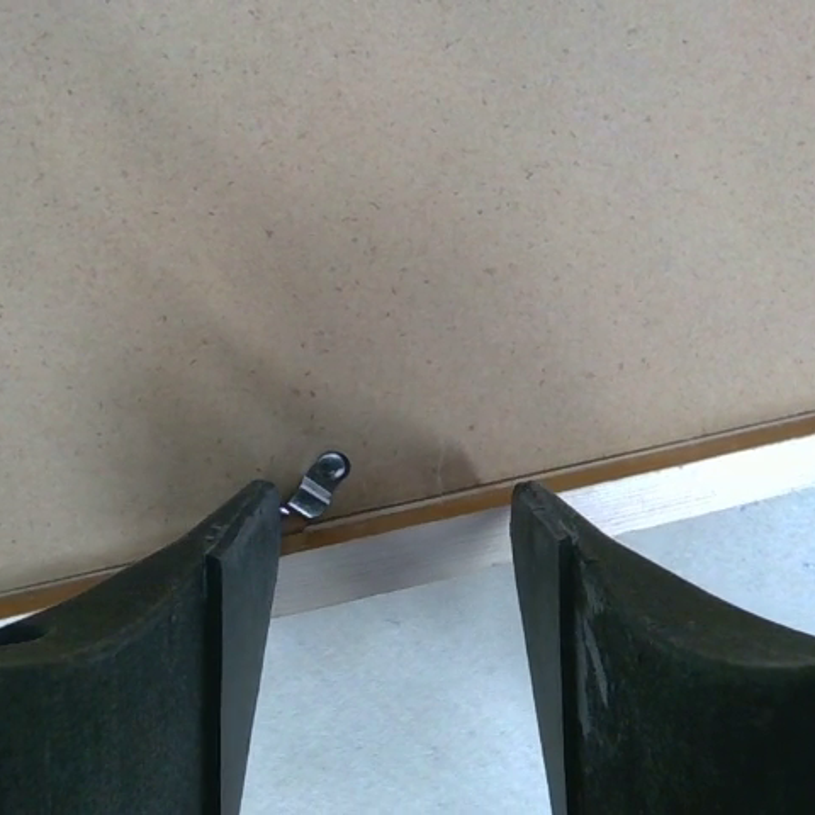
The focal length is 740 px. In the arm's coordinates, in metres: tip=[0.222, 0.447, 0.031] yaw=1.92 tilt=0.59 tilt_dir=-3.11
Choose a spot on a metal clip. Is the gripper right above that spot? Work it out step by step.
Metal clip: pixel (328, 471)
Going straight down, the gripper lands at: (380, 461)
Gap right in the image: about -0.011 m
Gap up in the image: about 0.000 m
Image right, in the arm's axes = (cos(yaw), sin(yaw)) = (cos(1.92), sin(1.92)) = (-0.342, 0.940)
Image up, in the arm's axes = (-sin(yaw), cos(yaw)) = (-0.940, -0.342)
Move = gap right * image right + gap up * image up = -0.011 * (-0.342, 0.940) + 0.000 * (-0.940, -0.342) = (0.004, -0.010) m
New position = tip + move = (0.222, 0.447) + (0.004, -0.010) = (0.226, 0.437) m
Distance to move = sqrt(0.004^2 + (-0.010)^2) = 0.011 m
Lined up (within 0.02 m)? 0.011 < 0.02, so yes
